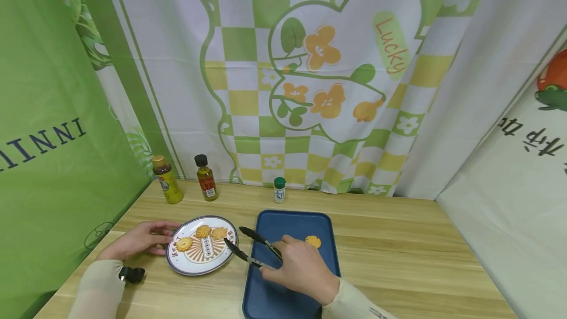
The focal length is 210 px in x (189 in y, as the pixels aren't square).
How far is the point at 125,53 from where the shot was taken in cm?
50.3

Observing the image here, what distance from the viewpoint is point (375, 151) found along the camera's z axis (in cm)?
65.7

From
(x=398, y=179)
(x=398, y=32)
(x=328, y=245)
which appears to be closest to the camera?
(x=398, y=32)

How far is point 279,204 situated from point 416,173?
0.450m

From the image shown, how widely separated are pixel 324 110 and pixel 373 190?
1.232 feet

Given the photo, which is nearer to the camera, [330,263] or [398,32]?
[398,32]

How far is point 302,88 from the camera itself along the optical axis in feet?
1.634

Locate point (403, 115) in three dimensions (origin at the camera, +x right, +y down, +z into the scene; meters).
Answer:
(0.310, -0.123, 0.534)

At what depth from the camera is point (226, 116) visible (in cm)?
56.6

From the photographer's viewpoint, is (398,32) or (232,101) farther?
(232,101)

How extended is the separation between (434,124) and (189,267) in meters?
0.742

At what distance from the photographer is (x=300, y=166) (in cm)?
68.7

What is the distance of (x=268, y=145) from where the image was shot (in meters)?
0.626

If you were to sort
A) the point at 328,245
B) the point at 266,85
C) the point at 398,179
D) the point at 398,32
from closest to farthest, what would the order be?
the point at 398,32 < the point at 266,85 < the point at 328,245 < the point at 398,179

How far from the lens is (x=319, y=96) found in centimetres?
52.4

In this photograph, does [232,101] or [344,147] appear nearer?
[232,101]

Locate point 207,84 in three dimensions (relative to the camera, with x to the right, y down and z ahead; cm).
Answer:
(-17.3, -19.8, 51.2)

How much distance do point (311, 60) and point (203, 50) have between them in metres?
0.233

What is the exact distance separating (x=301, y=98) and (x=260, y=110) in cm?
11.0

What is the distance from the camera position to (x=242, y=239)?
59.0 centimetres

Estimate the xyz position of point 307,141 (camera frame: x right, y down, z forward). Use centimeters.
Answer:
(8.0, -5.6, 62.3)

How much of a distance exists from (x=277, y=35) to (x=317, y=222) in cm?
54.3

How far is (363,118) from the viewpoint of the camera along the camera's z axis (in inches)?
20.85
